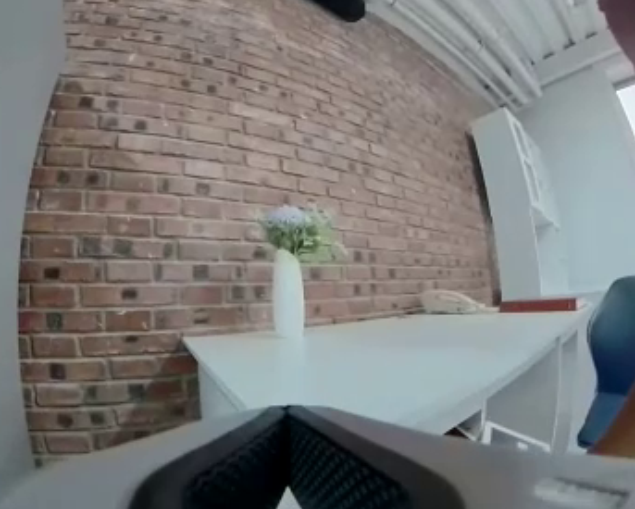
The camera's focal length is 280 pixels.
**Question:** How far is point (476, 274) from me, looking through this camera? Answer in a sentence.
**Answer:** Looking through the camera, point (476, 274) is about 158.0 centimetres away.

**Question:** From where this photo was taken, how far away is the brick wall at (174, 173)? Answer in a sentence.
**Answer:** In camera coordinates, the brick wall at (174, 173) has a depth of 69.6 centimetres.

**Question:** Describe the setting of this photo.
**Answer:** It is an indoor room that looks like an office.

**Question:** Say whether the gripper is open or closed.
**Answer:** The gripper looks closed, with its fingers meeting at the tips.

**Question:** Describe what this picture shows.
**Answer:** A gripper faces a white desk holding a vase of flowers, a pale telephone-like object and a flat red item, with a brick wall behind and a white cabinet and blue chair to the right.

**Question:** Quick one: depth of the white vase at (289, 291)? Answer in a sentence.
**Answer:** The z-distance from the camera to the white vase at (289, 291) is 62.9 centimetres.

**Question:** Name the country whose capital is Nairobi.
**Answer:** Nairobi is the capital of Kenya.

